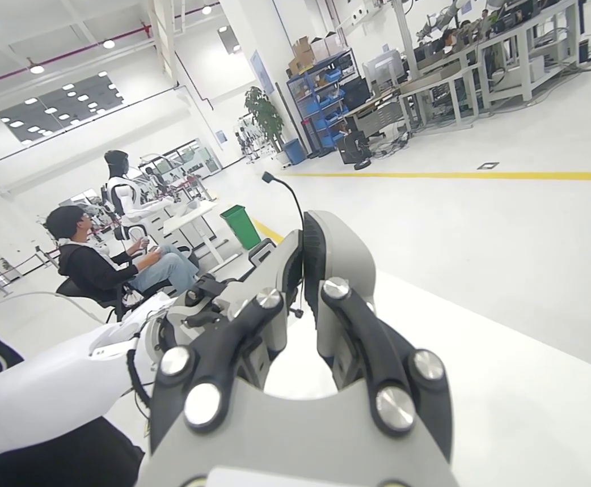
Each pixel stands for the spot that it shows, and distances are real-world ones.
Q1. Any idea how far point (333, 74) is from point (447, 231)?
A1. Approximately 379 centimeters.

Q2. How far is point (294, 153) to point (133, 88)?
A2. Approximately 374 centimeters.

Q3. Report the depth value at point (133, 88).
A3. Approximately 531 centimeters.

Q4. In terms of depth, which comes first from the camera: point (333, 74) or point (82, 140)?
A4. Point (333, 74).

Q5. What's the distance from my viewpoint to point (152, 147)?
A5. Approximately 564 centimeters.

